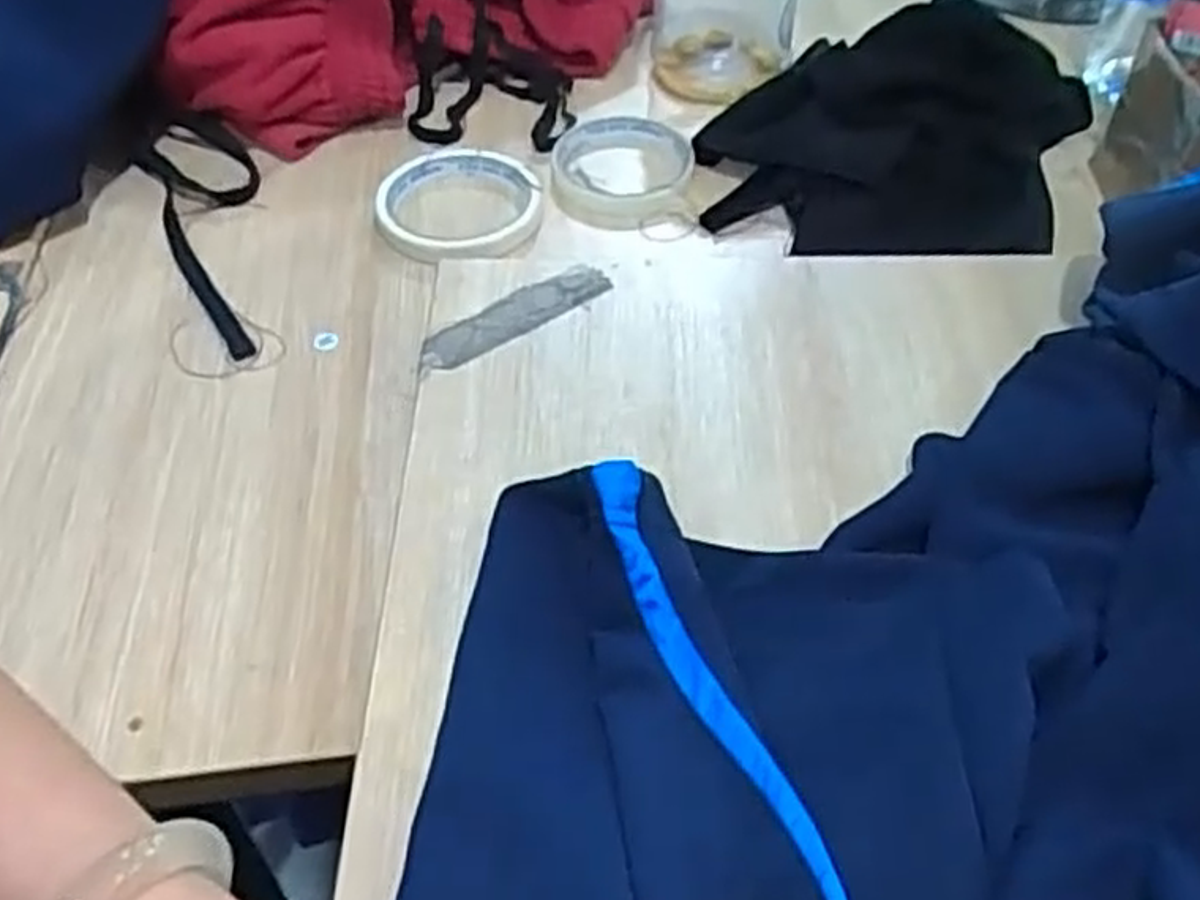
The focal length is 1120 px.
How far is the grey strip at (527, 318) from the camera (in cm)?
53.8
